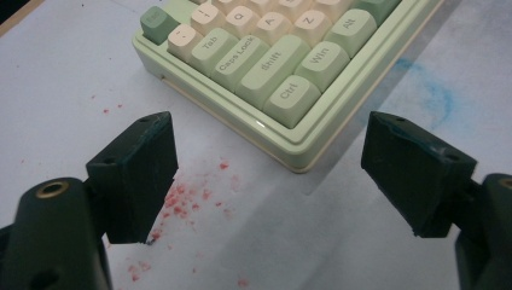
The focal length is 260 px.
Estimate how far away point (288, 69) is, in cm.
12.6
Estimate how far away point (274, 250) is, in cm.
11.8
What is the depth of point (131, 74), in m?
0.20
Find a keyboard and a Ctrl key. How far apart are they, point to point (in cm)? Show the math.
Keyboard: at (279, 63), depth ≈ 12.6 cm
Ctrl key: at (292, 99), depth ≈ 11.5 cm
Offset across the image ≈ 2.0 cm
Depth offset = 12.6 - 11.5 = 1.1 cm
Total distance = √(offset across the image² + depth offset²) = √(2.0² + 1.1²) = 2.3 cm
